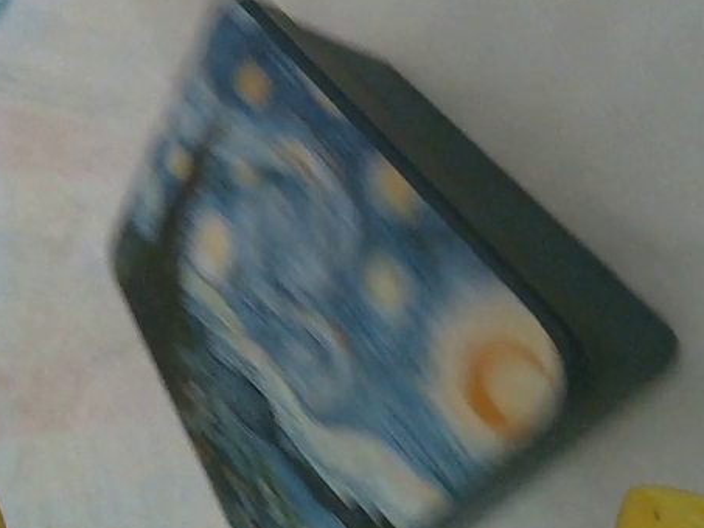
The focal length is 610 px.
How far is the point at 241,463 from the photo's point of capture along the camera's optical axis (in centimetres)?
18.9

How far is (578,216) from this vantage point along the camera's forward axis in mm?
201

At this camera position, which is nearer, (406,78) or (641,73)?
(641,73)

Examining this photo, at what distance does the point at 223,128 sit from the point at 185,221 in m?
0.037

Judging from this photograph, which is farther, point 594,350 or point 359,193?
point 359,193

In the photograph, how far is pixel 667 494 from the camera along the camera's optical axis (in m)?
0.086

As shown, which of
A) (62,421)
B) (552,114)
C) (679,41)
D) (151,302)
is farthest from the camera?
(62,421)

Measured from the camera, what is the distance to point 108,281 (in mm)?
417

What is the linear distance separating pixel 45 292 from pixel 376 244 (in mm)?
426

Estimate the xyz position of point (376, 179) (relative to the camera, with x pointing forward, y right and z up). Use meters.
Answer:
(0.159, 0.006, 0.022)

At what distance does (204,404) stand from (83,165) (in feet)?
1.036

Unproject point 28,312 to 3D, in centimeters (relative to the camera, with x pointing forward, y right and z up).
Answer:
(51.9, -28.8, -4.3)

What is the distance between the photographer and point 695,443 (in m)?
0.176

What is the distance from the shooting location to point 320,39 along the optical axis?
0.204 meters

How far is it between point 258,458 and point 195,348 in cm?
4.8

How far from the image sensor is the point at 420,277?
0.149 meters

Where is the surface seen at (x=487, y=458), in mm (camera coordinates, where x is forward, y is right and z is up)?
(135, 29, -43)

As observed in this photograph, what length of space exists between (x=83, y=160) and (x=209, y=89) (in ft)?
0.938

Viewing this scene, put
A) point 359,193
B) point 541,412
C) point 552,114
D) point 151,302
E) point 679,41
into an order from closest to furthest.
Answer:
point 541,412, point 359,193, point 679,41, point 552,114, point 151,302

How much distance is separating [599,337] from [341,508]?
0.079 metres

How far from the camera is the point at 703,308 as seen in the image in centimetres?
17.7

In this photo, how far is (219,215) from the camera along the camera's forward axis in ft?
0.668

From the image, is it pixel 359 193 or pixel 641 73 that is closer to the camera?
pixel 359 193
